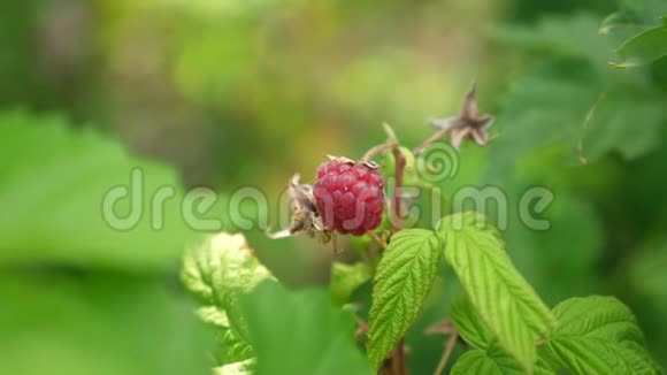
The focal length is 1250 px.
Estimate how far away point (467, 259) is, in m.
0.264
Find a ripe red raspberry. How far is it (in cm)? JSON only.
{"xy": [349, 196], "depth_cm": 27.6}
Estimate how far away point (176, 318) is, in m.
0.233
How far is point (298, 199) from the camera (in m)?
0.284
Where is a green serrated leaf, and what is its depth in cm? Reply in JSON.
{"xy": [496, 285], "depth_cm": 25.7}
